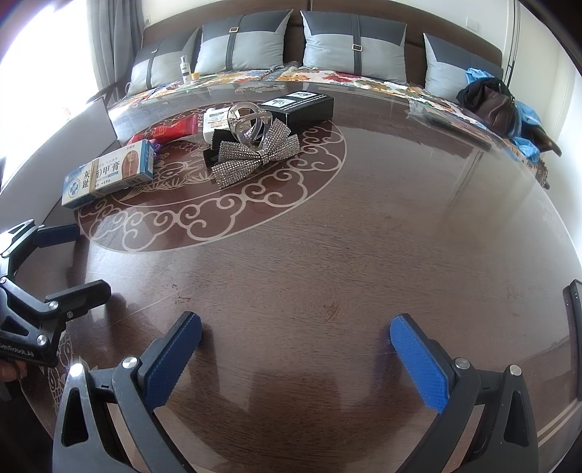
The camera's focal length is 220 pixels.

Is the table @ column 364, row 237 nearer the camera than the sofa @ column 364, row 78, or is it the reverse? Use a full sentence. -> Depth-wise, of the table @ column 364, row 237 and the sofa @ column 364, row 78, the nearer is the table.
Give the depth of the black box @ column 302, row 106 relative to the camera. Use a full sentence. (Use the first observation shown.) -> Relative to the camera, the black box @ column 302, row 106 sits at a depth of 0.218 m.
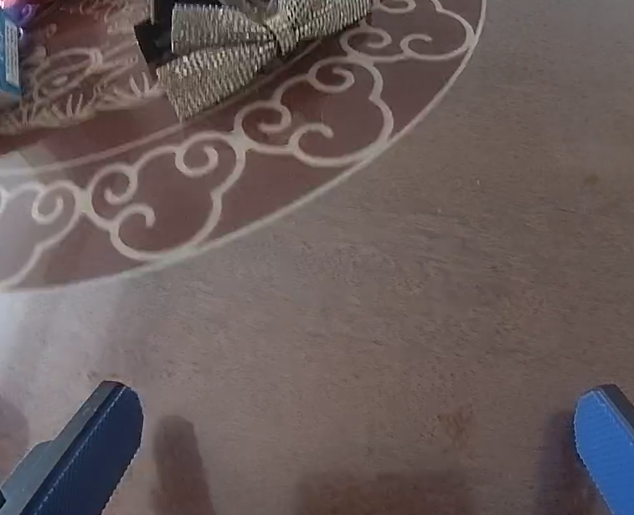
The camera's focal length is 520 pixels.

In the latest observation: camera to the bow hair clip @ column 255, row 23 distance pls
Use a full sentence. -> From the lens, the bow hair clip @ column 255, row 23 is about 0.163 m away.
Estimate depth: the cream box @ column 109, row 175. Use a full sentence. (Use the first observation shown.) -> The cream box @ column 109, row 175 appears at a camera distance of 0.165 m.
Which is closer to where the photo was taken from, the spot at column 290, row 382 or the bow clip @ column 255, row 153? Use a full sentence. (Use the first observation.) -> Of the spot at column 290, row 382 and the bow clip @ column 255, row 153, the shallower in depth is the spot at column 290, row 382.
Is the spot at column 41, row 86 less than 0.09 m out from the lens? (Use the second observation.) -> No
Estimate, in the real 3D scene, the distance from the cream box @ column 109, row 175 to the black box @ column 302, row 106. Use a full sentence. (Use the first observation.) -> The cream box @ column 109, row 175 and the black box @ column 302, row 106 sit about 0.226 m from each other.
